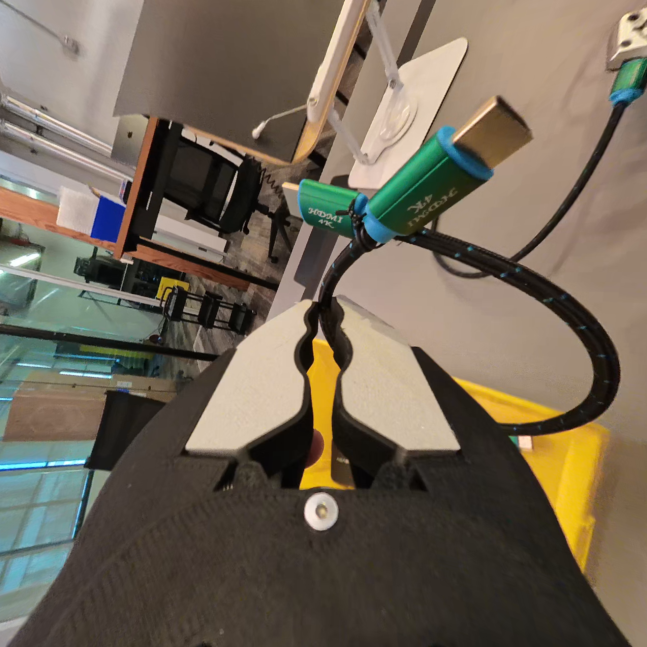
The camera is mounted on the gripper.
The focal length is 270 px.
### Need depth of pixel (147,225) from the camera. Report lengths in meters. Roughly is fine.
1.44

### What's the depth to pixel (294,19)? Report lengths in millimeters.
361

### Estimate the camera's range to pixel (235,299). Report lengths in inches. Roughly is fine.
125

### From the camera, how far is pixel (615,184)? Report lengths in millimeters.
237

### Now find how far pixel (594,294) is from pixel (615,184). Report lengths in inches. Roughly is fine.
4

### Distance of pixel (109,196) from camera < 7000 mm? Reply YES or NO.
YES

